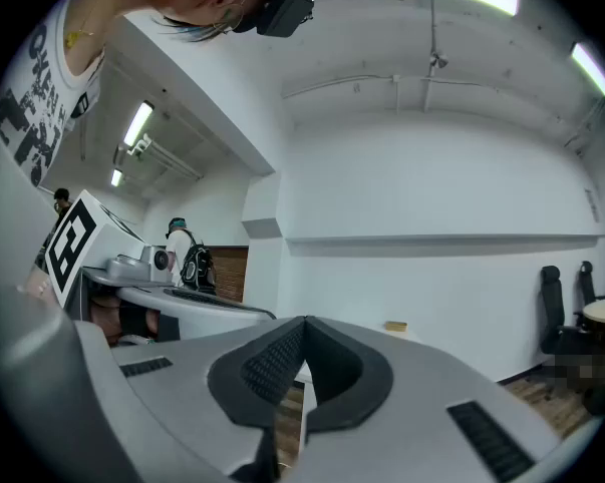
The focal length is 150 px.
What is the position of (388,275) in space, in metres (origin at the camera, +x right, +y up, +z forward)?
(0.750, -0.293, 1.190)

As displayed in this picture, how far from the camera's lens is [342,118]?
1.644 m

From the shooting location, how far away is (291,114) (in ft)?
5.843

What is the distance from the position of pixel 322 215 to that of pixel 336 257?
16.17 inches

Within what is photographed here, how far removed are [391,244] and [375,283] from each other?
380 millimetres

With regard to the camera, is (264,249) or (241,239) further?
(241,239)

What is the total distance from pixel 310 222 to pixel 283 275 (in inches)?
22.16

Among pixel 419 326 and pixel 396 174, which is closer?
pixel 419 326

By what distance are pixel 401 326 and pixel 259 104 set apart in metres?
2.416

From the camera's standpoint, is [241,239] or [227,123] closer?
[227,123]

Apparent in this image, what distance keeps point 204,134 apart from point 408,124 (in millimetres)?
3152

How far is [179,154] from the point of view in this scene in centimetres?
250.6

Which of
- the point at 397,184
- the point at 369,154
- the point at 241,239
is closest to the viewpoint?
the point at 397,184

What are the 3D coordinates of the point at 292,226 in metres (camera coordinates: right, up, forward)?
(-0.099, 0.144, 1.482)

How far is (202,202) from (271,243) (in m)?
1.839

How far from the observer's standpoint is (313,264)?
1468 mm

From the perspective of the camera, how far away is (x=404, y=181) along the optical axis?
1.186 metres

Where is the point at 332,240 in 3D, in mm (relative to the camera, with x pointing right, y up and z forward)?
(290, 5, 1436)

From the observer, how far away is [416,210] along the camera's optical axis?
3.594ft

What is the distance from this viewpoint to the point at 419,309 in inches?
40.19

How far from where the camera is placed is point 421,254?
1116 millimetres

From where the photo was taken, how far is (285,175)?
1546mm

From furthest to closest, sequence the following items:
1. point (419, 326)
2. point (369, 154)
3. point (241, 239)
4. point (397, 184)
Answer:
point (241, 239)
point (369, 154)
point (397, 184)
point (419, 326)
